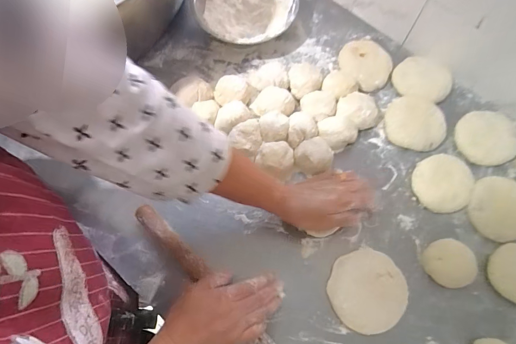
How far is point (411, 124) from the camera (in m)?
0.491
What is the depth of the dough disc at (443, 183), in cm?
48.3
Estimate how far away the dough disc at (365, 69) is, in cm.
54.5
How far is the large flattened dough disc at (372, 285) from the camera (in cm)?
44.4
